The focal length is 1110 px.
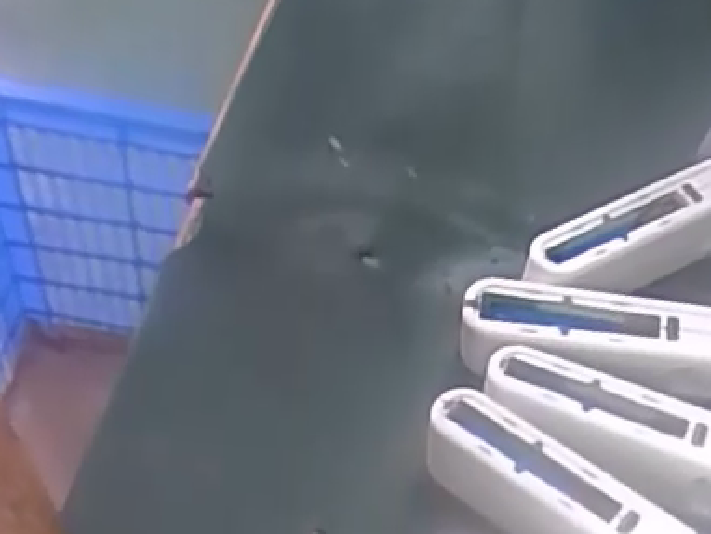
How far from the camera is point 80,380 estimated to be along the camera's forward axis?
1.180 meters

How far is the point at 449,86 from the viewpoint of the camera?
527 millimetres

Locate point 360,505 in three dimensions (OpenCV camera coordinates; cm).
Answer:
(0.2, 8.7, 40.5)

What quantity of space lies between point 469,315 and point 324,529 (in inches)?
3.73

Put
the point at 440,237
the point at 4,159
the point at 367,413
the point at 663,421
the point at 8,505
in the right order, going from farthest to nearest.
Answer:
1. the point at 4,159
2. the point at 440,237
3. the point at 367,413
4. the point at 663,421
5. the point at 8,505

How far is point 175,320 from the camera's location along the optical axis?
0.452 meters

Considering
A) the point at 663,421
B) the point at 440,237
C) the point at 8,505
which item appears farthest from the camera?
the point at 440,237

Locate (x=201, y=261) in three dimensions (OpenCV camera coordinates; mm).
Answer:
(-65, -2, 467)

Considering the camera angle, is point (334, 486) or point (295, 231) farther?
point (295, 231)

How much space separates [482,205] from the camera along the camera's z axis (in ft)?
1.585

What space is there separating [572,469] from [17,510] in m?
0.181

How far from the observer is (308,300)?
464 mm

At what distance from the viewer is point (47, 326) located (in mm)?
1137

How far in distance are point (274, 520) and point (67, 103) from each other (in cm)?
56.7

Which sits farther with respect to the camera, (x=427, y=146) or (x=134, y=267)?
(x=134, y=267)

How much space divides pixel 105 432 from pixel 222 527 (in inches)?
2.31

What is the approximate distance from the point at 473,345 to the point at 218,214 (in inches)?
5.23

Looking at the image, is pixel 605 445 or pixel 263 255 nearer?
pixel 605 445

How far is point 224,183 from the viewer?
485 millimetres

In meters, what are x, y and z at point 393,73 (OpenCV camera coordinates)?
(0.017, -0.089, 0.510)

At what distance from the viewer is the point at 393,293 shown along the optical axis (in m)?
0.464

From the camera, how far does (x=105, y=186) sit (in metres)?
0.953

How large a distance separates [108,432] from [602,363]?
185mm
